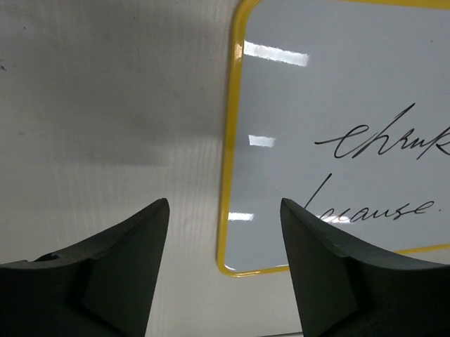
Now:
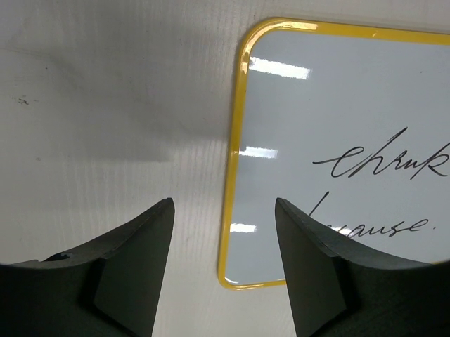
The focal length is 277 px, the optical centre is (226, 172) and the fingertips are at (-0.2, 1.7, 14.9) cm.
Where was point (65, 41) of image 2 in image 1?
out of view
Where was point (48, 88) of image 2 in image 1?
[28, 53]
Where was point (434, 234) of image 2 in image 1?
[440, 216]
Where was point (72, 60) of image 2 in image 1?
[54, 20]
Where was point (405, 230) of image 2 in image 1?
[410, 213]
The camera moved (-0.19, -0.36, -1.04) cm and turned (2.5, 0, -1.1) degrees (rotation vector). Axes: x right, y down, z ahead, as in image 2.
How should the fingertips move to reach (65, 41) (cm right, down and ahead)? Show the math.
Same point in image 1: out of view, so can't triangulate
Estimated depth ≈ 13.2 cm
Right of the camera ≈ -7.8 cm
Down from the camera ≈ -6.4 cm
Offset = (right, down, depth) - fingertips = (-7.8, -6.4, 13.2) - (-0.2, 1.7, 14.9) = (-7.6, -8.1, -1.7) cm
Between the fingers? no
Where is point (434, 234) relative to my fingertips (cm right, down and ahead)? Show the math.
Same point in image 1: (440, 216)
Lens distortion: small
Corrected for the turn = (440, 216) rotated by (-2.5, 0, 1.1) degrees = (441, 233)
Shift in x = 441 - 434 = 7 px, too small to triangulate
Estimated depth ≈ 26.2 cm
Right of the camera ≈ 20.0 cm
Down from the camera ≈ 5.9 cm
Offset = (right, down, depth) - fingertips = (20.0, 5.9, 26.2) - (-0.2, 1.7, 14.9) = (20.2, 4.2, 11.3) cm
Between the fingers? no
